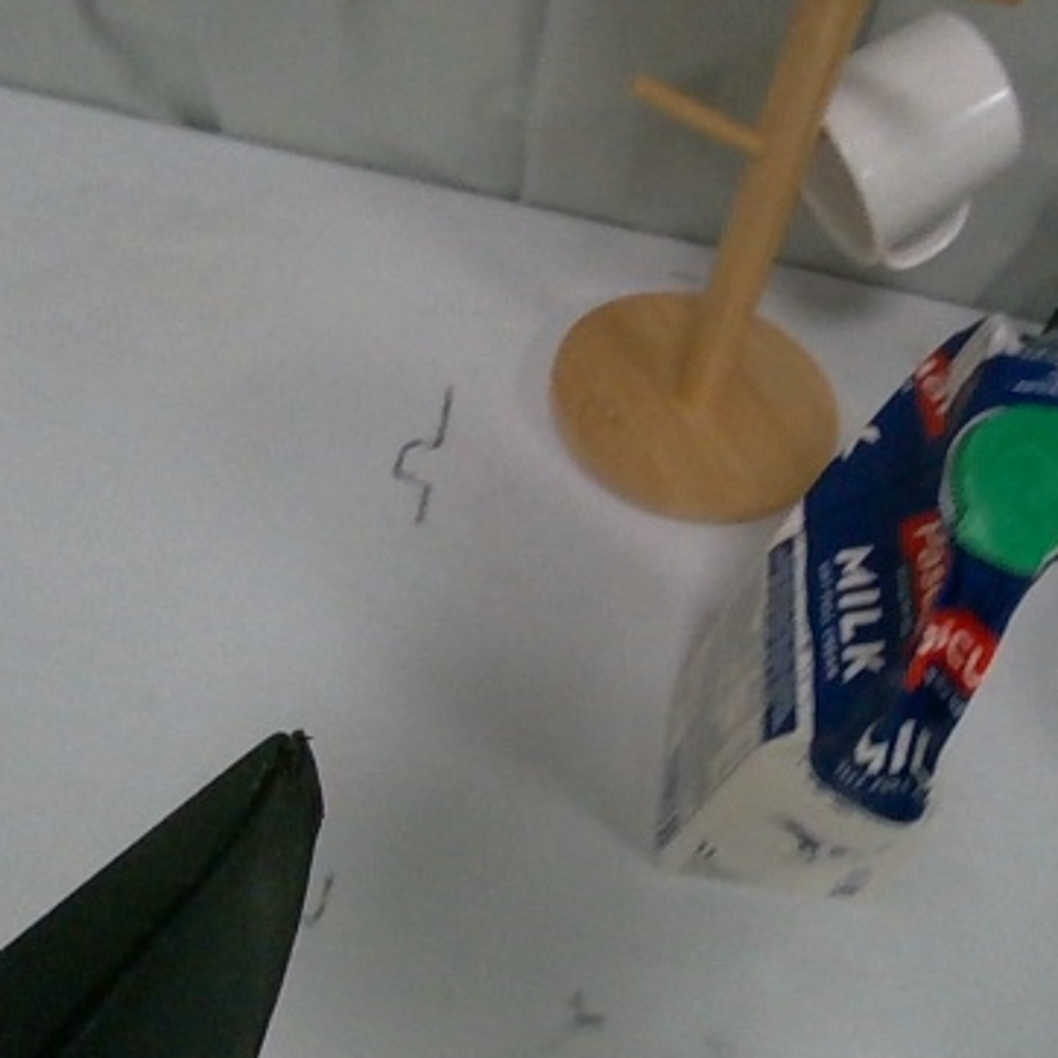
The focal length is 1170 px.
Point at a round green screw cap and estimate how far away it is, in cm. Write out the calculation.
Position in the image: (1027, 469)
Opposite edges: (1025, 407), (1025, 574)
Size in pixels = 574 − 407 = 167 px
Actual size ≈ 3.5 cm
Depth = focal length × actual size / size in pixels = 1170 × 3.5 / 167 = 24.5 cm
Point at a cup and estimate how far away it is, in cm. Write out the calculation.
Position in the image: (922, 118)
Opposite edges: (834, 239), (983, 40)
Size in pixels = √((983 − 834)² + (239 − 40)²) = 249 px
Actual size ≈ 8.8 cm
Depth = focal length × actual size / size in pixels = 1170 × 8.8 / 249 = 41.3 cm
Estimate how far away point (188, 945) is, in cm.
7.8
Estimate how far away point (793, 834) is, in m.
0.317
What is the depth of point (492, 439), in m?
0.479
